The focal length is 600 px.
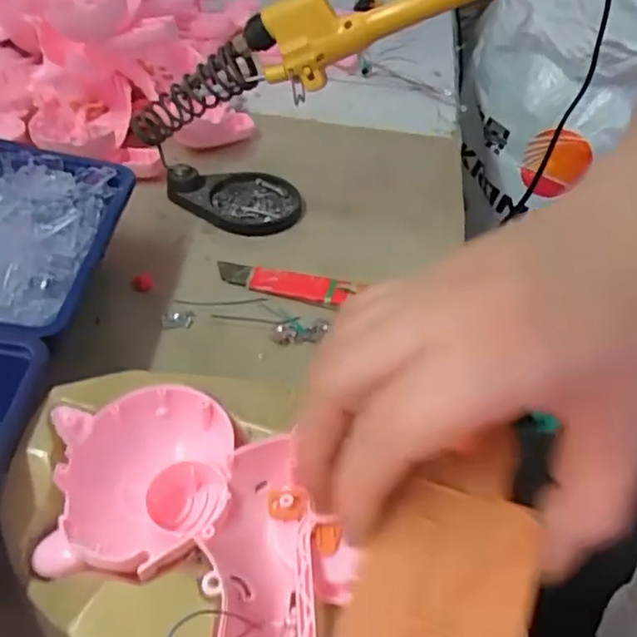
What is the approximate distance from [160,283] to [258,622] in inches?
8.67

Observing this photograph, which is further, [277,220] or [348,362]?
[277,220]

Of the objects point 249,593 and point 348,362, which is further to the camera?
point 249,593

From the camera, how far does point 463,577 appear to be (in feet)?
0.518

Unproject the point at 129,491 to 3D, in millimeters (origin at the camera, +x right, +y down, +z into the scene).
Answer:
(-74, 68, 236)

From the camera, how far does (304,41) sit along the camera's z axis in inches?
13.82

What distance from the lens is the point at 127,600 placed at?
0.618 feet

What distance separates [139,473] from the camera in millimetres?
241

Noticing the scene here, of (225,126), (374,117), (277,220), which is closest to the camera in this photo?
(277,220)

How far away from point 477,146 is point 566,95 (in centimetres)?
15.8

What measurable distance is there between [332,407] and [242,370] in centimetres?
16.7

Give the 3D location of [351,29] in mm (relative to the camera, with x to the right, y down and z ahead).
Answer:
(19, -165, 344)

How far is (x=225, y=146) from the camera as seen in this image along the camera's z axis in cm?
49.5

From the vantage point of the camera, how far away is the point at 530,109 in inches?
28.78

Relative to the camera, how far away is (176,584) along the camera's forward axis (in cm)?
19.4

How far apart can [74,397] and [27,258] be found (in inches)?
3.89

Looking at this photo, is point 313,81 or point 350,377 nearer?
point 350,377

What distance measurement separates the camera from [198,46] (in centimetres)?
62.2

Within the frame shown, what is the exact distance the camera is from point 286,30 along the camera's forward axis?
0.349m

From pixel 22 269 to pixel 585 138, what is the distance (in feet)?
2.062

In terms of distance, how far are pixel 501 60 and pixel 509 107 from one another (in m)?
0.060

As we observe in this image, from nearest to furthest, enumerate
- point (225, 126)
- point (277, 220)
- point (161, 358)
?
point (161, 358)
point (277, 220)
point (225, 126)

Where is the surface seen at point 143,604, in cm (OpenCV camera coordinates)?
(-5.5, 8.9, 18.9)
